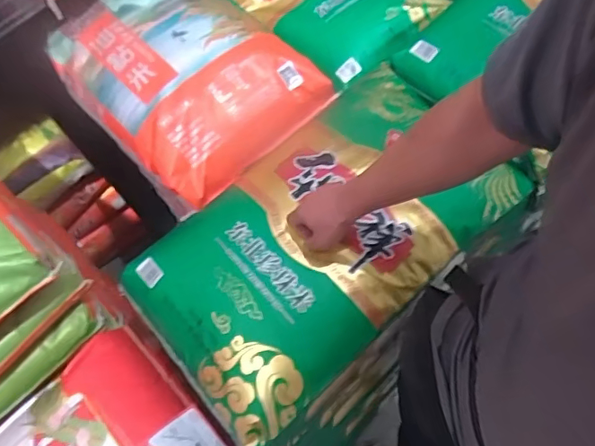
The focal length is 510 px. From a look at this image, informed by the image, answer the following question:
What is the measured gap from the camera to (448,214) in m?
0.834

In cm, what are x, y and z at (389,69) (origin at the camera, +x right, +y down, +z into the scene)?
(17.2, -28.8, 94.0)

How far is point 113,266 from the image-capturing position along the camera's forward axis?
1595 millimetres

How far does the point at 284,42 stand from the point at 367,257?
449 mm

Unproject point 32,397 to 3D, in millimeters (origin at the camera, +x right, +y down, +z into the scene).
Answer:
(-408, 269, 790)

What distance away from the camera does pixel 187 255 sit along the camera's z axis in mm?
811

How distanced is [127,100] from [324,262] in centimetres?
46.7

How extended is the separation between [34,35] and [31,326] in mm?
529

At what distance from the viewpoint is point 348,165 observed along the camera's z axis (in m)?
0.849

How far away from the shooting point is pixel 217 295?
78.0 cm

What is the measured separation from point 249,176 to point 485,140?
1.521 feet

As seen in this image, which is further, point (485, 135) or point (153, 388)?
point (153, 388)

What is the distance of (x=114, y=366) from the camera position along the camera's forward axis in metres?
0.792

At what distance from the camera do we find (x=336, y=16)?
1008 millimetres

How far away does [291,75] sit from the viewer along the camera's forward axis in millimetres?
921

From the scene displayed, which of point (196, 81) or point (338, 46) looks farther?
point (338, 46)

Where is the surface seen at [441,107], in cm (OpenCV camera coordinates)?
(14.3, -11.5, 50.0)

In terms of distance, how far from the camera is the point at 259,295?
769 mm

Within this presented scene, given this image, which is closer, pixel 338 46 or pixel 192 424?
pixel 192 424

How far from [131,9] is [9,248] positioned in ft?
1.688

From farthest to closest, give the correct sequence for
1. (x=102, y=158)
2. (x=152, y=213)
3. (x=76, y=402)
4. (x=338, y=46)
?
(x=152, y=213) > (x=102, y=158) > (x=338, y=46) > (x=76, y=402)

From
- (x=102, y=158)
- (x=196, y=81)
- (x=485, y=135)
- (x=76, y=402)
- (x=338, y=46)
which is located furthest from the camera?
(x=102, y=158)

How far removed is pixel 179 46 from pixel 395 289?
22.30 inches
